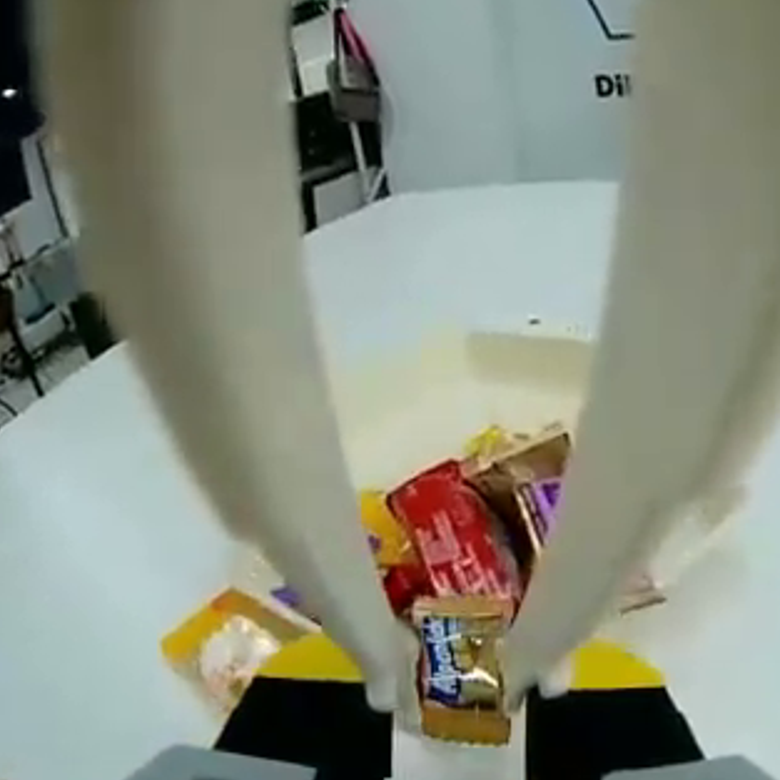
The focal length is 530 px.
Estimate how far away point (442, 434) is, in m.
0.279
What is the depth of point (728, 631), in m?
0.152
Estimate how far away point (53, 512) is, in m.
0.283
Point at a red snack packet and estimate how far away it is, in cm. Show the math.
Position in the image: (457, 542)
Opposite edges: (420, 562), (493, 525)
Span in pixels = √((493 - 420)² + (562 - 525)²) = 82 px
Physical span ≈ 2.7 cm
Depth = focal length × physical span / span in pixels = 530 × 2.7 / 82 = 17.5 cm
